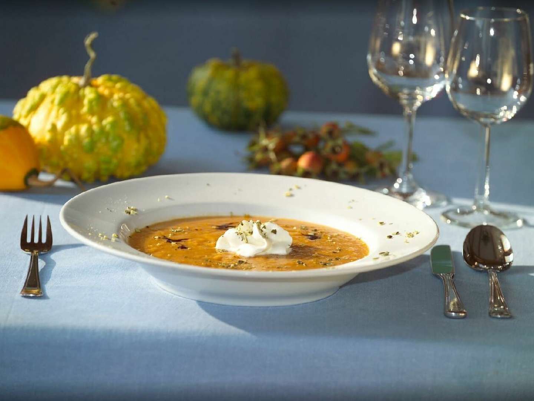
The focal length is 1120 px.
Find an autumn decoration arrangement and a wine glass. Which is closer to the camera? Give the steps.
Autumn decoration arrangement: at (321, 153), depth ~ 116.8 cm
Wine glass: at (488, 90), depth ~ 99.7 cm
Compare the depths: 99.7 < 116.8
Closer: wine glass
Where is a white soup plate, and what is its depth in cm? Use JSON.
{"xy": [252, 202], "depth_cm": 96.7}
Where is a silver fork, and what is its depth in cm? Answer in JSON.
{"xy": [34, 260], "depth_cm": 87.4}
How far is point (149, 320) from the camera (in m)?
0.795
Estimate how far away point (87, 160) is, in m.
1.107
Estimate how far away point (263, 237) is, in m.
0.846
